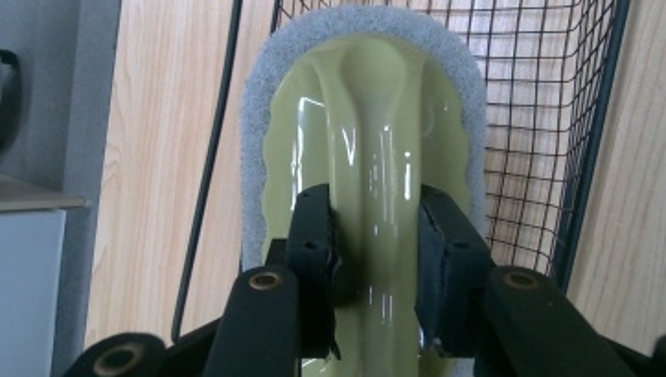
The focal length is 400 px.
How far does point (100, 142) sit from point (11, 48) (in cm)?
67.3

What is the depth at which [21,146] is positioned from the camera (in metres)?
1.550

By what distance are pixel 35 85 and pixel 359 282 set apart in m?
1.853

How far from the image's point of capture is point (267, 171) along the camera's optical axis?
119 mm

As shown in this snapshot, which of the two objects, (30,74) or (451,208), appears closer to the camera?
(451,208)

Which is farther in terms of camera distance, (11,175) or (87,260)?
(11,175)

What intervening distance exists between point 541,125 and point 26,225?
1.475 m

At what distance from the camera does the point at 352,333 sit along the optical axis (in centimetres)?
9.1

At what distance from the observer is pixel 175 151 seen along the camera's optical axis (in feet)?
1.116

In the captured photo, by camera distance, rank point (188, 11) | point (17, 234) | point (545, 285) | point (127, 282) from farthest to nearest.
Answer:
point (17, 234)
point (127, 282)
point (188, 11)
point (545, 285)

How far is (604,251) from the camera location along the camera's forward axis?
20.6 centimetres

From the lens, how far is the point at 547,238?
0.217 metres

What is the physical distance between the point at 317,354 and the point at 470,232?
40mm

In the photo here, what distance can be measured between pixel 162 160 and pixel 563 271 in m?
0.312

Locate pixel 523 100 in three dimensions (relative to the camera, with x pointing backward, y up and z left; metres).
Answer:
(-0.221, 0.049, -0.105)

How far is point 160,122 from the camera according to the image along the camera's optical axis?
1.138 feet

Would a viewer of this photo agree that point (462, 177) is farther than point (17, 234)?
No

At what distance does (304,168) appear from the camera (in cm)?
10.5

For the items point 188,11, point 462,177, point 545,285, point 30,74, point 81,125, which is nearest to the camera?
point 545,285

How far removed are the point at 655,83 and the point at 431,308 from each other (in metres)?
0.195

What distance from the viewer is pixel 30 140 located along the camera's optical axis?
4.986 ft

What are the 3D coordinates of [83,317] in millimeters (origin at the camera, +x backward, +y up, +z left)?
(-1374, -452, 875)

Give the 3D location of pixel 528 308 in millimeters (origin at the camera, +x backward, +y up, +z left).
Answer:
(-64, -19, -32)
